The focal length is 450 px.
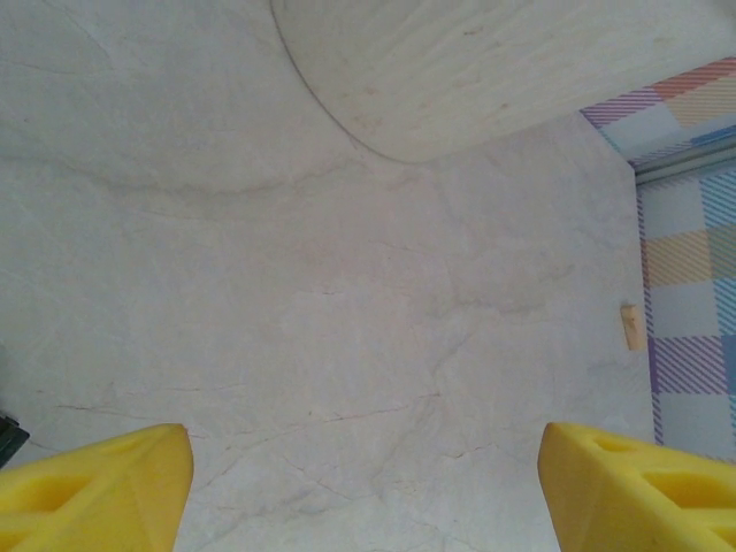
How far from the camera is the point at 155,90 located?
0.789 ft

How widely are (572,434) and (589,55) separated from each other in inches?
7.87

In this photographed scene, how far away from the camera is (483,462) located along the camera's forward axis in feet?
1.23

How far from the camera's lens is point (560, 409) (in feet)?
1.55

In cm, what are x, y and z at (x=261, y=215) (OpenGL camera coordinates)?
(-6.0, 3.7, -27.2)

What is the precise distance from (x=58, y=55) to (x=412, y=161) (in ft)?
0.76

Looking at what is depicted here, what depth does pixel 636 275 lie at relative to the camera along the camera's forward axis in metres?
0.69

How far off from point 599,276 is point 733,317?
0.26 meters

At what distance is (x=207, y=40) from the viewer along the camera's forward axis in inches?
10.47

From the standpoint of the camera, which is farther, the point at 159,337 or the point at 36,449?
the point at 159,337

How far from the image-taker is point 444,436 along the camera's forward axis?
1.140ft

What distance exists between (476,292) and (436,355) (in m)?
0.08

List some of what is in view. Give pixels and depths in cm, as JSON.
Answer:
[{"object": "counter", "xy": [345, 288], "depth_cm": 30.6}]

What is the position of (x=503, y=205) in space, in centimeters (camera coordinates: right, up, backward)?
(14.4, 7.3, -45.7)

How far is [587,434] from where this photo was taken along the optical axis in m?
0.08

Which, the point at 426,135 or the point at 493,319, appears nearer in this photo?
the point at 426,135

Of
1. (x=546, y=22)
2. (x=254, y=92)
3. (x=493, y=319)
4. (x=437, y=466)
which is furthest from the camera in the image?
(x=493, y=319)

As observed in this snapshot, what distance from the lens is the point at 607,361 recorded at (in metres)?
0.57
